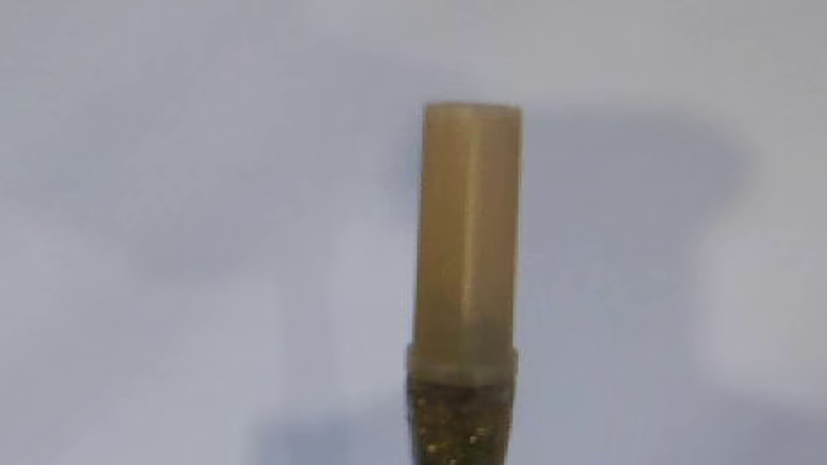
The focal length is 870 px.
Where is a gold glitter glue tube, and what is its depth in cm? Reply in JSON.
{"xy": [462, 355], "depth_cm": 10.0}
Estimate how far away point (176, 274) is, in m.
0.244
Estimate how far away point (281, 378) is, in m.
0.238
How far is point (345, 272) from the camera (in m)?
0.245
